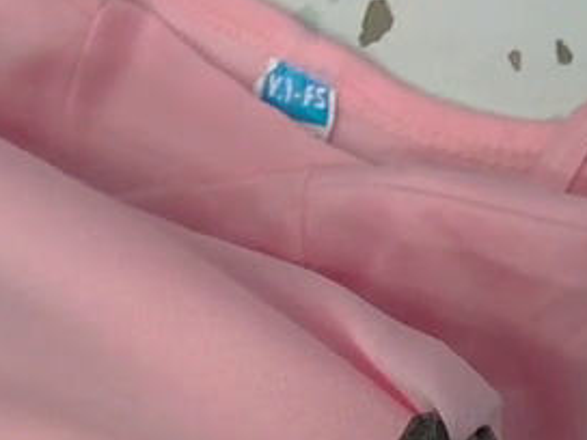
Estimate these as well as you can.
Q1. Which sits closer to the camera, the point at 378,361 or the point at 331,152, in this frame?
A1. The point at 378,361 sits closer.

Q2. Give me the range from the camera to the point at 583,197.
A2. It's roughly 178mm from the lens.

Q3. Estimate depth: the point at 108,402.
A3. 192mm, roughly.

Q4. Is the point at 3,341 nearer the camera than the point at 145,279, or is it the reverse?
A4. The point at 145,279 is closer to the camera.

